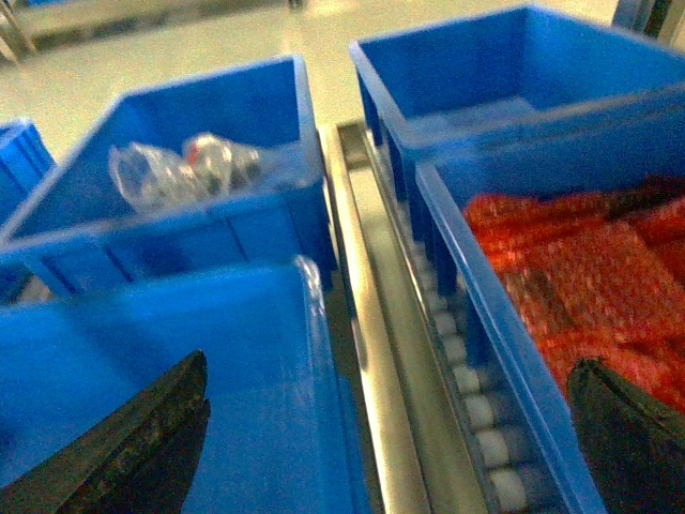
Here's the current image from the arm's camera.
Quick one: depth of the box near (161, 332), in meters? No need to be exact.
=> Maybe 0.38 m.
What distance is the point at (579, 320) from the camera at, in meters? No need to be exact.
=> It's roughly 0.35 m from the lens.
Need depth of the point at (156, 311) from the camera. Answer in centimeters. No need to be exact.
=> The camera is 36 cm from the point at (156, 311).
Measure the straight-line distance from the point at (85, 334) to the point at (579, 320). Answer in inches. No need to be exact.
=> 16 in
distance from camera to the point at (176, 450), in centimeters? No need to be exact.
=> About 8 cm from the camera.
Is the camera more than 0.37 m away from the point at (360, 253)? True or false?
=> true
